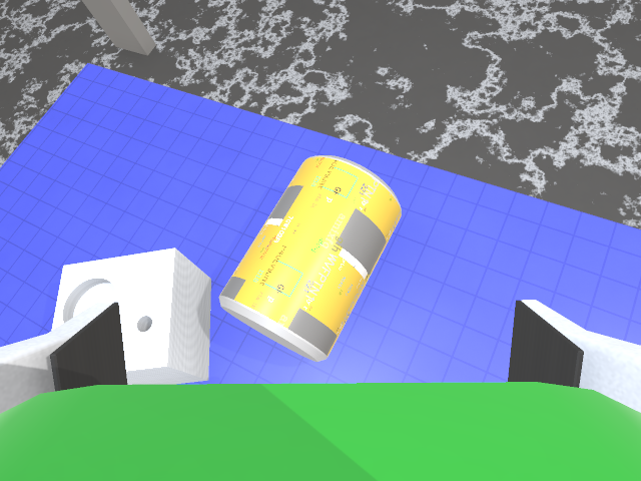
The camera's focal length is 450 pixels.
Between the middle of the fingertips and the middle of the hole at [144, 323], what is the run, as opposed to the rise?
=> 14 cm
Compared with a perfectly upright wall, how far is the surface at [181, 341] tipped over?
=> 0 deg
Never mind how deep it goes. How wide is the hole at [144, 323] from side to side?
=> 1 cm
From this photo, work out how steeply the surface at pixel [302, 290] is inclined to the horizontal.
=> 27 deg
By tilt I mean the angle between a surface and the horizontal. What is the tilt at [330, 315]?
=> 62 deg
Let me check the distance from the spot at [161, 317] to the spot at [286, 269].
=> 8 cm
